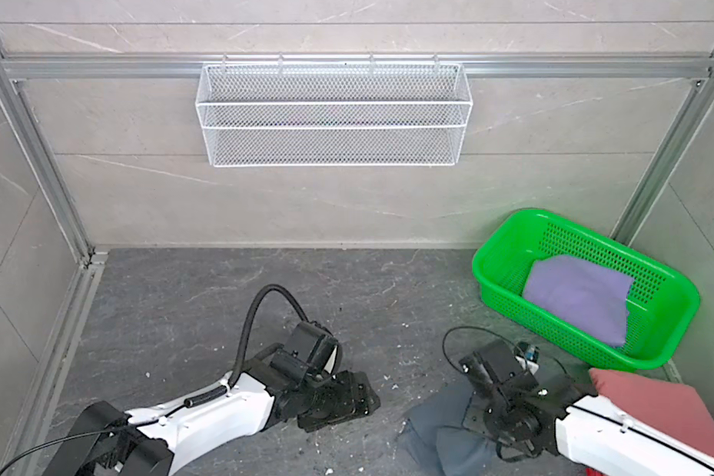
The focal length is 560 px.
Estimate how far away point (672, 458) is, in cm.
50.4
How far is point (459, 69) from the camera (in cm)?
91.4
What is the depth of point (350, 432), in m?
0.953
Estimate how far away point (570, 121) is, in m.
1.032
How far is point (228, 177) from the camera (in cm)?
113.1
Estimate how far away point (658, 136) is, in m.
1.056
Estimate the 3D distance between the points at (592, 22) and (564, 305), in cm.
49.4
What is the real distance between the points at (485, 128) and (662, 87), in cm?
30.4
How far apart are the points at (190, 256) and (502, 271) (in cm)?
66.6
